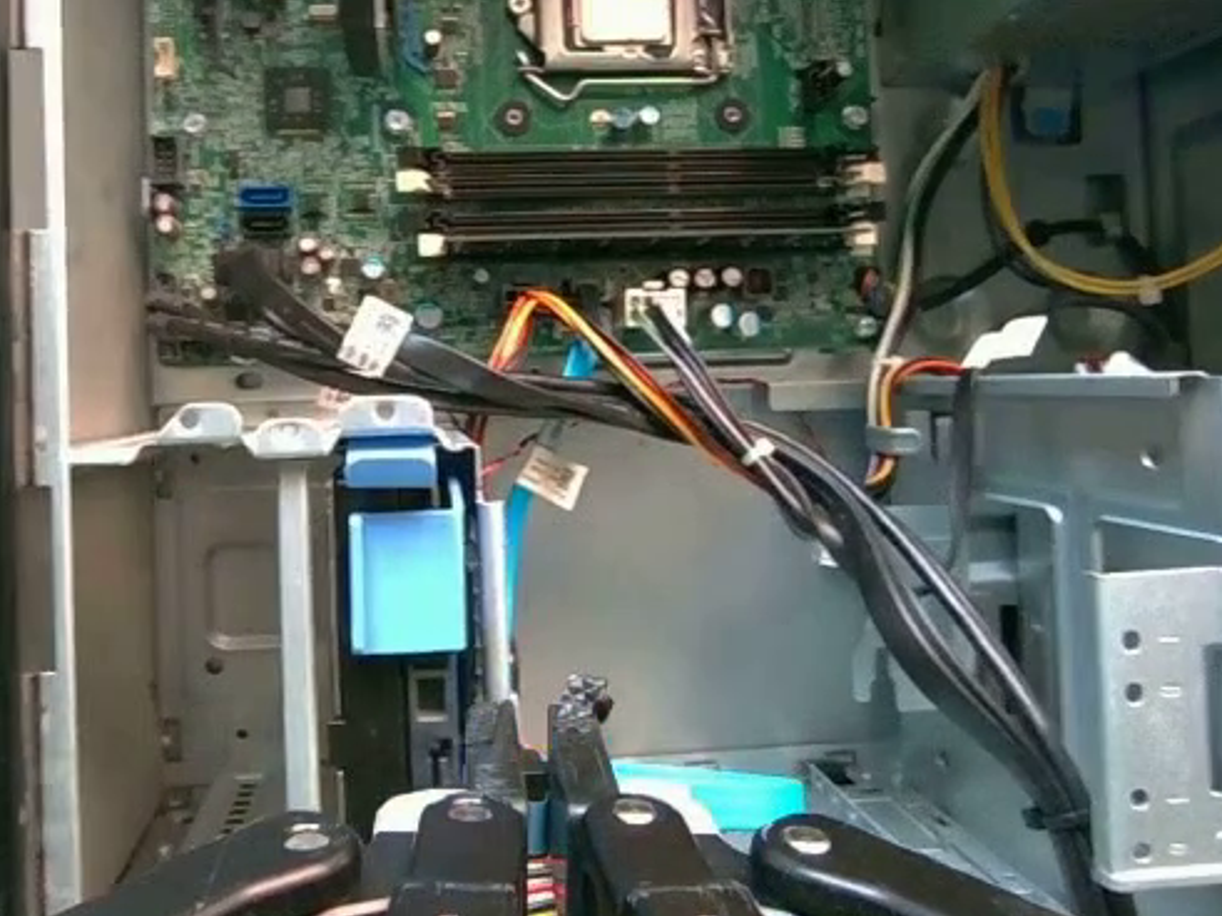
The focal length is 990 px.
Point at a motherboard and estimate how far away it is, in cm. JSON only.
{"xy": [508, 16], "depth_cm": 33.0}
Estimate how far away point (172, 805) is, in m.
0.312
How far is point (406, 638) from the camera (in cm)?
18.2
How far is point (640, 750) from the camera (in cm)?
34.5
